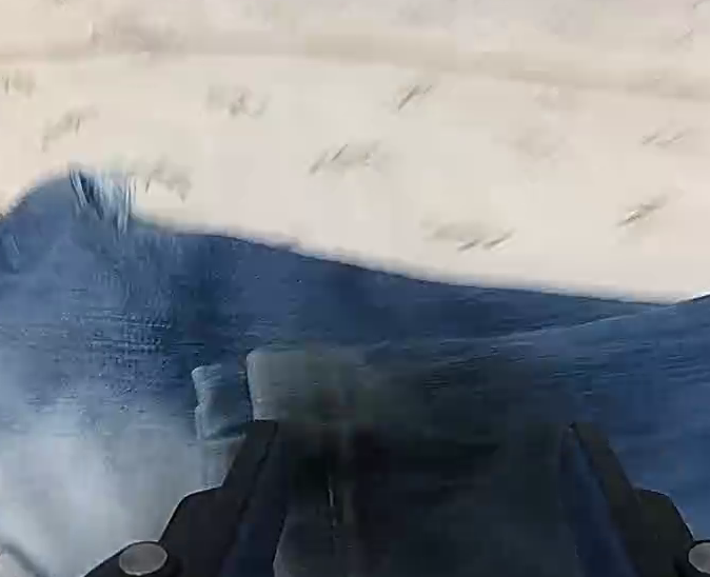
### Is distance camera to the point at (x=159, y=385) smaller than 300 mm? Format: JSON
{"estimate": true}

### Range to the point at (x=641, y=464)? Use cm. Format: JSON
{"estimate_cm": 15.8}

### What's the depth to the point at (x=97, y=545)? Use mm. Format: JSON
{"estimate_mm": 141}

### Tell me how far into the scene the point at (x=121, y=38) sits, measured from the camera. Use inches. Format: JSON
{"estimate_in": 10.5}

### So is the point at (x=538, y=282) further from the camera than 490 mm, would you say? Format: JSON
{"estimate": false}

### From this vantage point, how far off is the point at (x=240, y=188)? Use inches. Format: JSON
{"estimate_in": 8.8}

